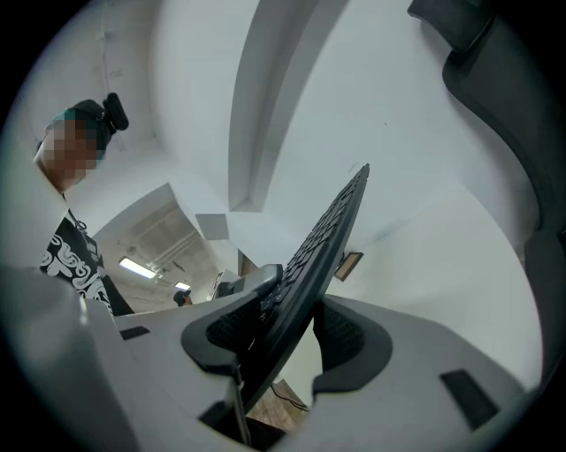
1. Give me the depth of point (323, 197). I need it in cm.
It's about 49.6 cm away.
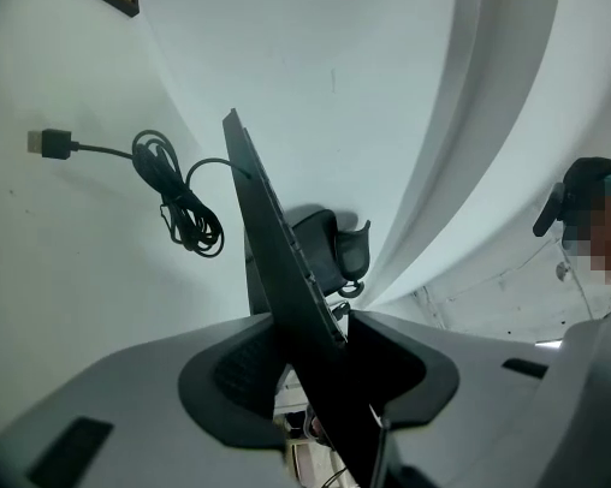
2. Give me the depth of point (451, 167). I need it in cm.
It's about 57.5 cm away.
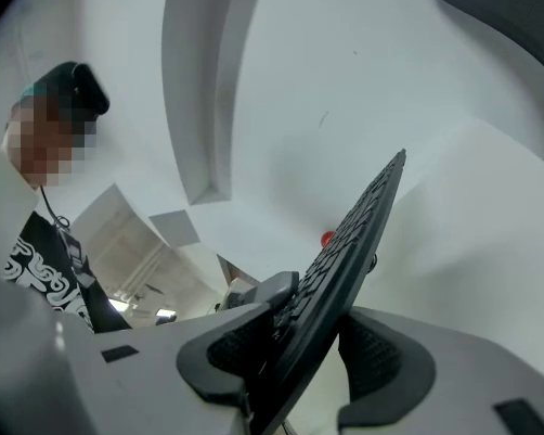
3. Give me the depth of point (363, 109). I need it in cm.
It's about 24.0 cm away.
